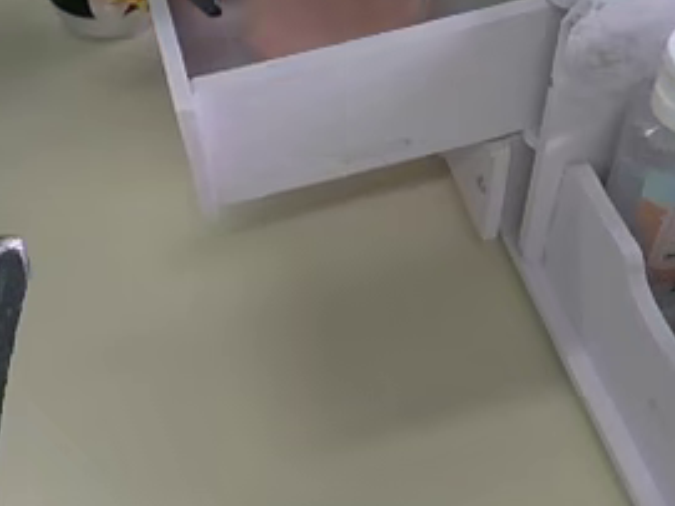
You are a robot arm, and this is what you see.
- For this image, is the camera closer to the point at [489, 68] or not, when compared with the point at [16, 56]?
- yes
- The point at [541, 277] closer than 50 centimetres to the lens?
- yes
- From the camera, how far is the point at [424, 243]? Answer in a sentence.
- The distance from the camera to the point at [424, 243] is 34.5 centimetres.
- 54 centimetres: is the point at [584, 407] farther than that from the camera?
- no
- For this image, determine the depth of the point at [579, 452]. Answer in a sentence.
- Measured from the camera, the point at [579, 452] is 30.2 centimetres away.
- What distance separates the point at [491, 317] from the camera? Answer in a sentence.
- The point at [491, 317] appears at a camera distance of 32.9 centimetres.
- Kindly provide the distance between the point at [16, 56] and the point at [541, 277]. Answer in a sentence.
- Between the point at [16, 56] and the point at [541, 277], the distance is 23.6 centimetres.
